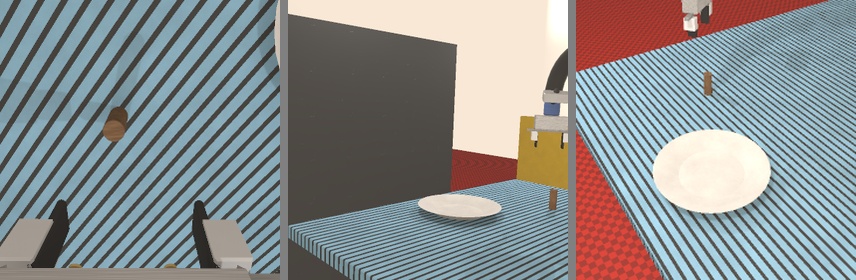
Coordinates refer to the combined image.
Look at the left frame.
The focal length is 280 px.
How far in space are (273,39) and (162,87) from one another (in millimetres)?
119

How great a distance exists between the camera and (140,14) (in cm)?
27.3

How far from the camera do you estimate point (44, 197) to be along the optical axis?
1.118 feet

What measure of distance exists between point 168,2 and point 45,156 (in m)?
0.21

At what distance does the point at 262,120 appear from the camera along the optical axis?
30.6 centimetres

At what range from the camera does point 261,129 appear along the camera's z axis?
1.014ft

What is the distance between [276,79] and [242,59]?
0.141 ft

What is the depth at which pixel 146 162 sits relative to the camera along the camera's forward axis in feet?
1.06

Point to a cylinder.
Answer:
(116,125)

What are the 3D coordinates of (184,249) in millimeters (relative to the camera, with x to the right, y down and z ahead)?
(59, 147, 365)

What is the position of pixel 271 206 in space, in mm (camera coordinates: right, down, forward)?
(165, 83, 342)

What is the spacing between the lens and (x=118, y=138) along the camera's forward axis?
0.841 feet

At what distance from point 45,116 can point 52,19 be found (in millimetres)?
96

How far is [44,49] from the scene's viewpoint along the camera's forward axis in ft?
0.94

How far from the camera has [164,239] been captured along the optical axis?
36.0 cm
